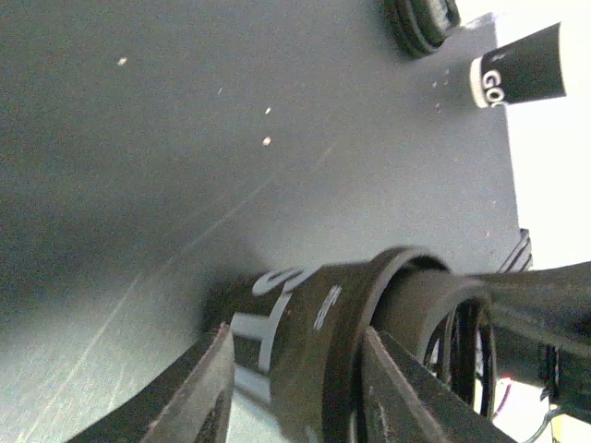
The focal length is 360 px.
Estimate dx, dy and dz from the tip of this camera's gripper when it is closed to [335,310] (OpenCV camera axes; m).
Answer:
(0.011, -0.007, 0.012)

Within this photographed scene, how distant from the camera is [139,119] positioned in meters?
0.150

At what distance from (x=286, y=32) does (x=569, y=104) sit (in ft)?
1.747

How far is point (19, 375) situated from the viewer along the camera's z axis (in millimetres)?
119

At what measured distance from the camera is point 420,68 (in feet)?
1.124

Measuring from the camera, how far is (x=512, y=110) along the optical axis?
56.7cm

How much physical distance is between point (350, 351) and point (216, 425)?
3.8cm

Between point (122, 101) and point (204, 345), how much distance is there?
112mm

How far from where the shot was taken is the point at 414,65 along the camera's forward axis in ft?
1.093

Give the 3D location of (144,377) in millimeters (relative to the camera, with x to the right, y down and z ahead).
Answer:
(-63, 64, 148)

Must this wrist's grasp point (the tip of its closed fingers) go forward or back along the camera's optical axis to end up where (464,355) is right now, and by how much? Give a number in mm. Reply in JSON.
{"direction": "forward", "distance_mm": 36}

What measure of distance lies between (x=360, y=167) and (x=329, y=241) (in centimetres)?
6.5

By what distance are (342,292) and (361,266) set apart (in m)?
0.012

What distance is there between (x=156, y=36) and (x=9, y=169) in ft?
0.267

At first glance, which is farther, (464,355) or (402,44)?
(402,44)

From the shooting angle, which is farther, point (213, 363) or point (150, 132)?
point (150, 132)

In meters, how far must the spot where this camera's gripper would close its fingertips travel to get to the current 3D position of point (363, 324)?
0.019

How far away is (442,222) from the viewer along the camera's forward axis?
14.47 inches

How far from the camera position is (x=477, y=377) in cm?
13.4

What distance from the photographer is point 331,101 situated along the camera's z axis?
243 mm

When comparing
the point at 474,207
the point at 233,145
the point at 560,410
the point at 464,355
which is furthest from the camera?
the point at 474,207

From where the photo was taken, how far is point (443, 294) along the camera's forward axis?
0.345 ft

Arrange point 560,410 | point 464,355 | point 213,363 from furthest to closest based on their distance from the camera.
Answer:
point 560,410, point 464,355, point 213,363

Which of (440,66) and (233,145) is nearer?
(233,145)

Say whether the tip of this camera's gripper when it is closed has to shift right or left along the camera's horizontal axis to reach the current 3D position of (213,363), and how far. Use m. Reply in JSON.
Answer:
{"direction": "left", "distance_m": 0.019}

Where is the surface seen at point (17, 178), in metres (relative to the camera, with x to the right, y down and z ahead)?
(-0.094, -0.015, 0.120)

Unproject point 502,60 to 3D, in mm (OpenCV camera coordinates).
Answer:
(237, -188, 413)
